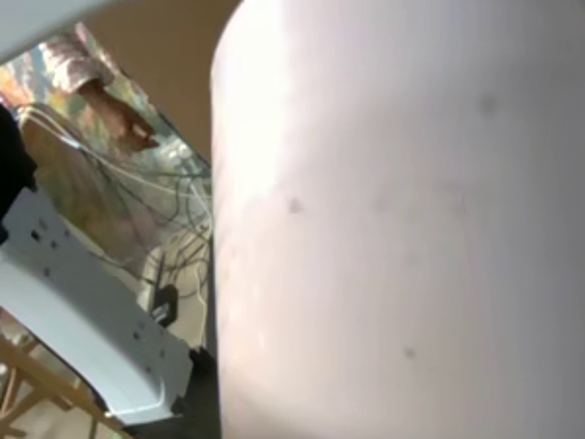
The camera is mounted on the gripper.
Input: Camera distance of the point at column 69, row 195? A rough figure will do.
Output: 298 centimeters.
Input: Find how much deeper the point at column 98, row 149 is than the point at column 407, row 63 in this image. A rough figure will do.
Output: 280 centimeters.
Input: How far off is the point at column 337, row 118 from whoever took this picture? A rough figure will do.
Output: 9 centimeters.
Input: How far is the point at column 407, row 63 away from the point at column 535, row 147? A rough figure will do.
Output: 2 centimeters.
